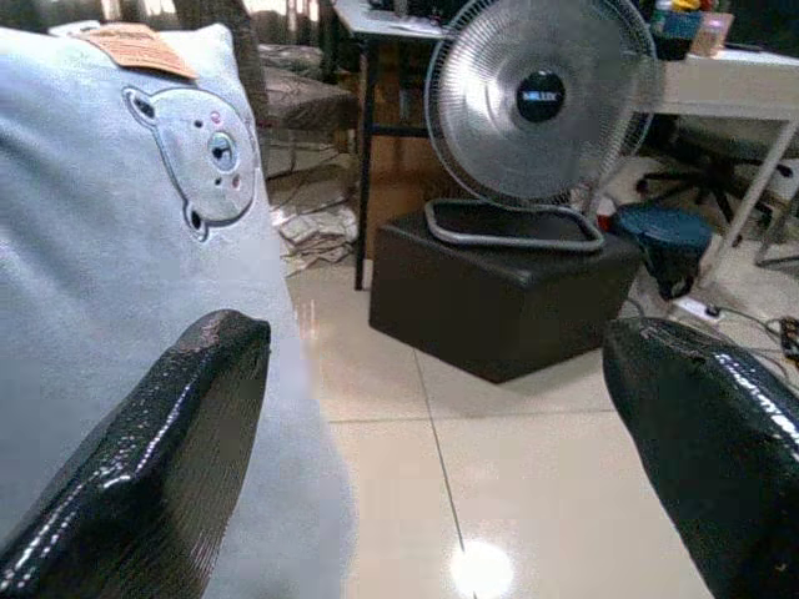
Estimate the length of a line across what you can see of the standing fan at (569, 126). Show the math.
Actual size ≈ 41.4 cm
Endpoints: (427, 126), (647, 126)
Apparent size = 647 - 427 = 220 px
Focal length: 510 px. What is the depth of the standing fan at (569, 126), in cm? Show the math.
Depth = focal length · actual size / apparent size = 510 · 41.4 / 220 = 96.0 cm
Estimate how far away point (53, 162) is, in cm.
19.0
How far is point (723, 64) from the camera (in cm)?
110.4
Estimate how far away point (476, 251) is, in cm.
100.0
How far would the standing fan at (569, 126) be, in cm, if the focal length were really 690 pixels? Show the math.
Depth = focal length · actual size / apparent size = 690 · 41.4 / 220 = 129.8 cm
